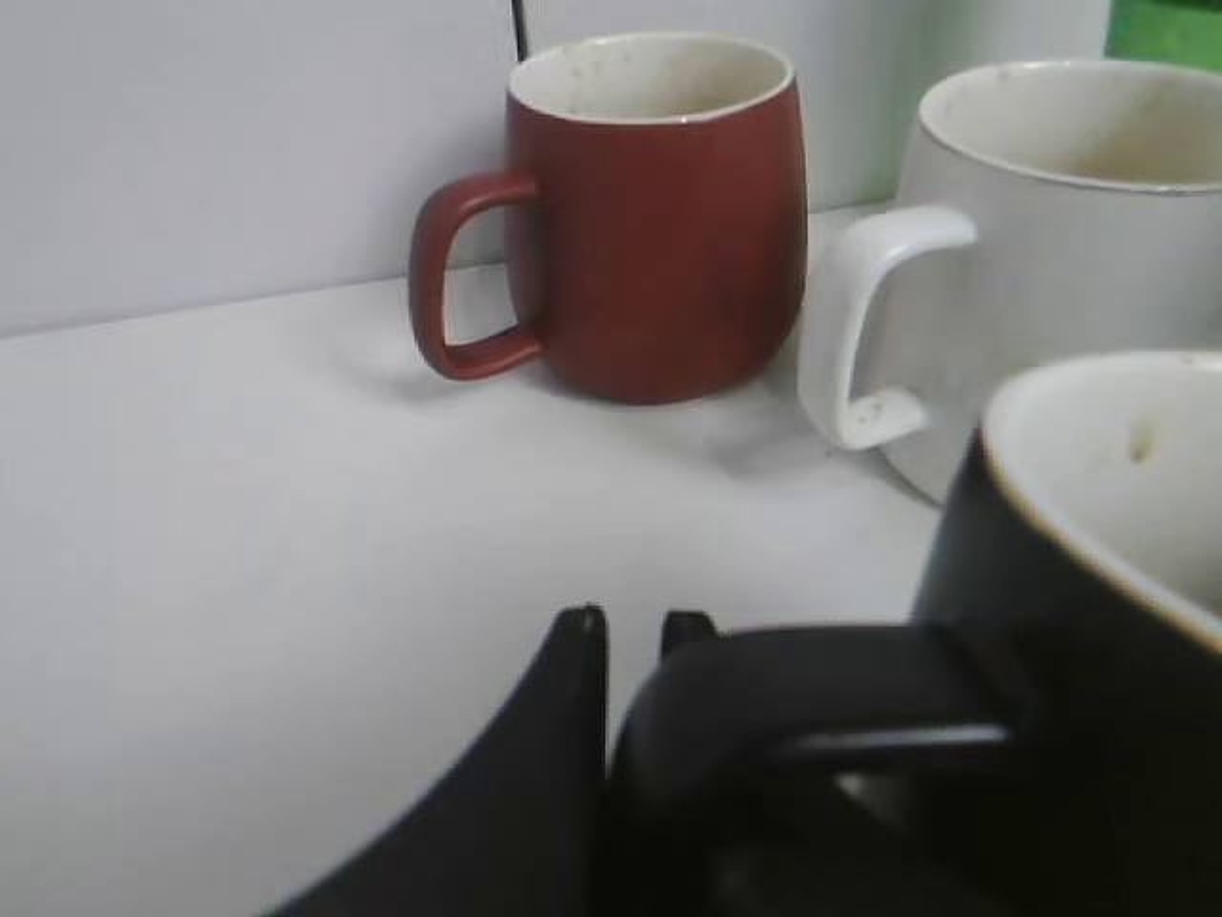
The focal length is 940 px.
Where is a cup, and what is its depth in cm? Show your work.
Position in the image: (655, 237)
Opposite edges: (419, 217), (804, 217)
Apparent span = 804 − 419 = 385 px
Actual span ≈ 10.3 cm
Depth = focal length × actual span ÷ apparent span = 940 × 10.3 ÷ 385 = 25.1 cm
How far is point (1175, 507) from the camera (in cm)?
11.2
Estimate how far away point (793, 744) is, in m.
0.07
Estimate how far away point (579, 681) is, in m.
0.10
